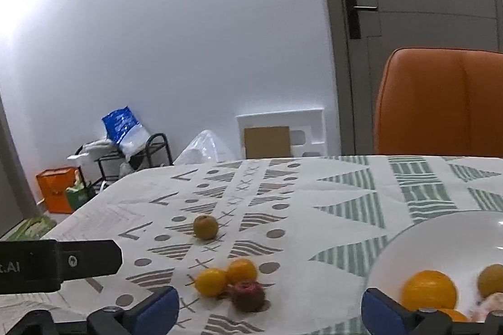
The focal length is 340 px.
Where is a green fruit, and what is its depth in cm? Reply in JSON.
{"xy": [494, 280], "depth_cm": 19.7}
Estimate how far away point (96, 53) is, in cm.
172.8
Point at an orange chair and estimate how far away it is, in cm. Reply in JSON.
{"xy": [470, 106], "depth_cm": 63.5}
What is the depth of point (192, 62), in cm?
165.1
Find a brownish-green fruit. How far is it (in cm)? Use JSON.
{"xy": [206, 226], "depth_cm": 33.7}
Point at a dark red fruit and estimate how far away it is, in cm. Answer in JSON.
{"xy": [247, 295], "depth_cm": 24.3}
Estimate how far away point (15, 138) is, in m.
2.056
